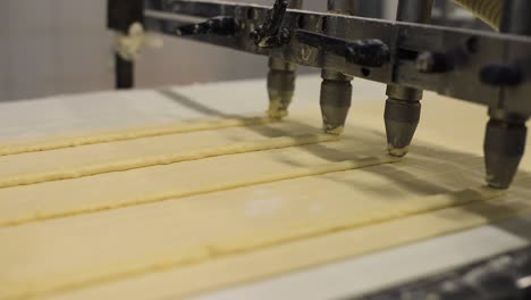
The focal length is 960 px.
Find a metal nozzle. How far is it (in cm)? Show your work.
Position in the image: (503, 151)
Opposite edges: (497, 188), (507, 121)
Apparent span = sqrt((507 - 497)**2 + (188 - 121)**2) = 68 px
Actual span ~ 6.0 cm
Distance = focal length * actual span / apparent span = 960 * 6.0 / 68 = 84.7 cm
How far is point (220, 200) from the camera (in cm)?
85.9
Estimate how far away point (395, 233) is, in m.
0.802
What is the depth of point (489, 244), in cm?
78.9
